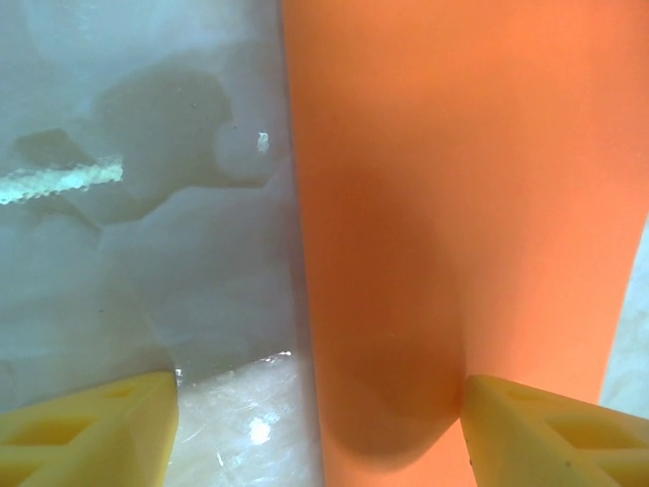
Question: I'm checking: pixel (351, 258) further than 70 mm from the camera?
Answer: yep

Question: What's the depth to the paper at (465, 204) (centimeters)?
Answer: 10.0 cm

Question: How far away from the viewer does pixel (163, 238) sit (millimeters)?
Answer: 85 mm

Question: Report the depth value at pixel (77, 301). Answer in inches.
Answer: 3.3 in

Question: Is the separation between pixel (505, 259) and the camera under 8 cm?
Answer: nope

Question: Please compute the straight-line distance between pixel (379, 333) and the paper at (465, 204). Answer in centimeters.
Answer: 3.9 cm

